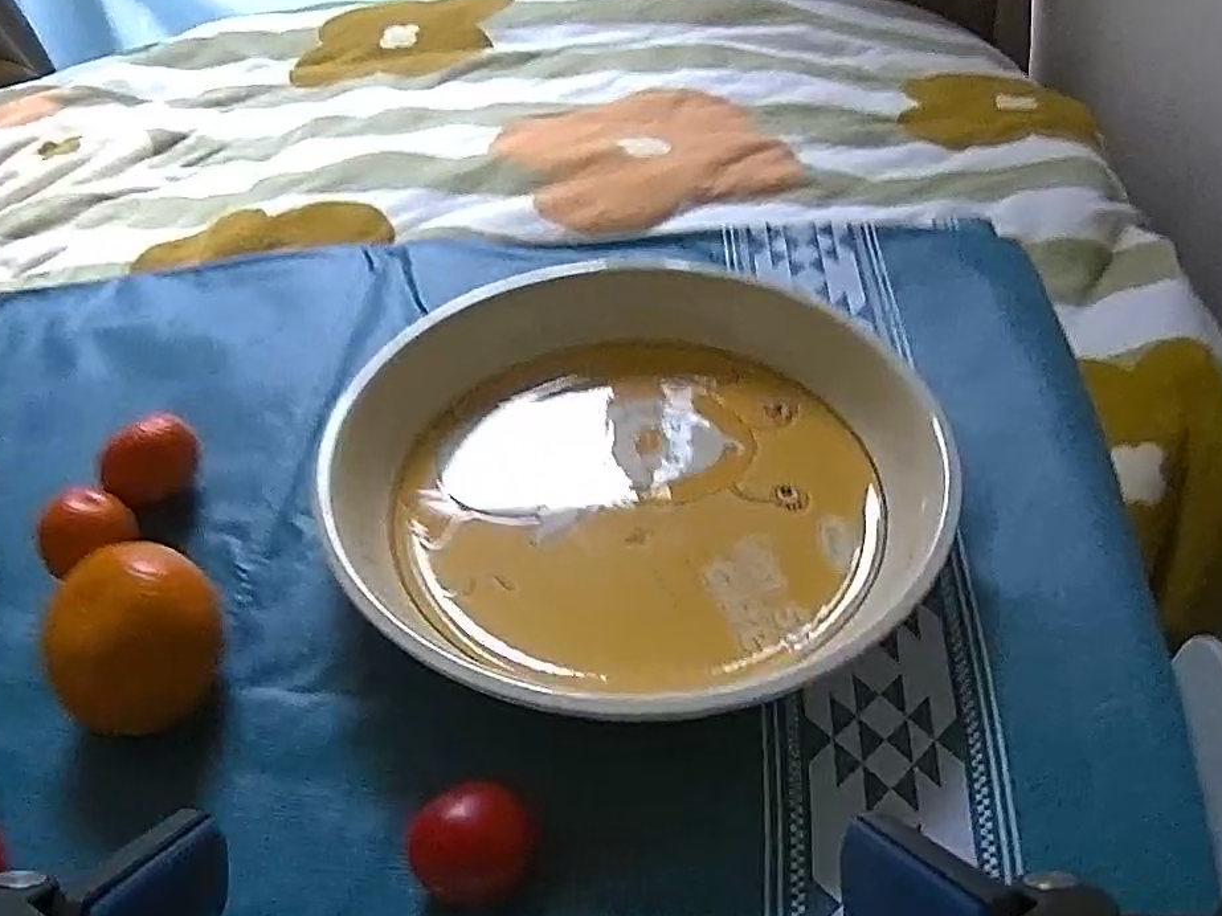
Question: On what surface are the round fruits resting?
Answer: They are resting on a blue cloth with a patterned band.

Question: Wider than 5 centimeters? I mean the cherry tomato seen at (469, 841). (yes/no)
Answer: No.

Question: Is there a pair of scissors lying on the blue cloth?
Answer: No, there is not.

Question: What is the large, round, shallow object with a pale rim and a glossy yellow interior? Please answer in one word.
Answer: Bowl

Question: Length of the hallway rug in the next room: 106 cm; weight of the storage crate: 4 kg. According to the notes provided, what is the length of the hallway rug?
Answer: 106 cm

